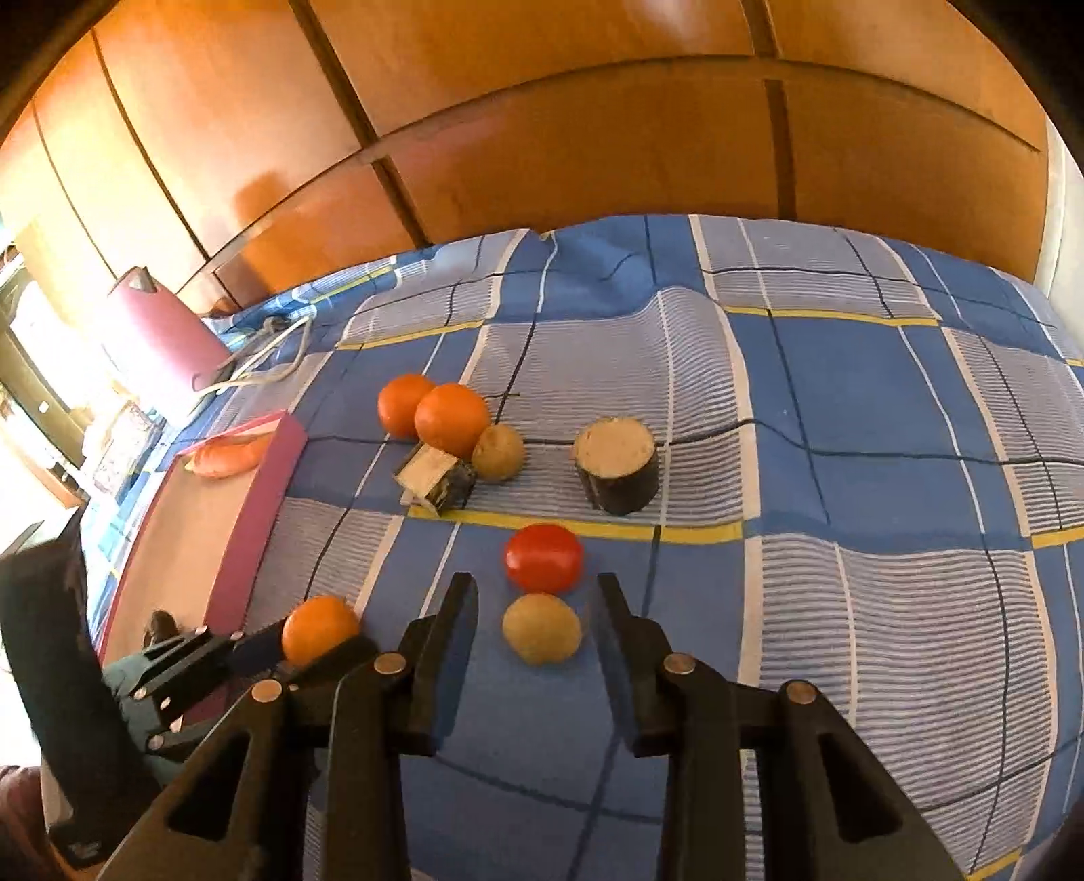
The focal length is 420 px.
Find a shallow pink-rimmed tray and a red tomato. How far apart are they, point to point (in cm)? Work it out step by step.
Shallow pink-rimmed tray: pixel (194, 561), depth ~ 24.3 cm
Red tomato: pixel (543, 555), depth ~ 15.1 cm
Difference across the image ~ 27.4 cm
Depth difference = 24.3 - 15.1 = 9.2 cm
Distance = sqrt(difference across the image**2 + depth difference**2) = sqrt(27.4**2 + 9.2**2) = 28.9 cm
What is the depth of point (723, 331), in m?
0.197
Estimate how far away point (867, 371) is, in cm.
17.2
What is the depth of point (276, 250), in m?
0.434
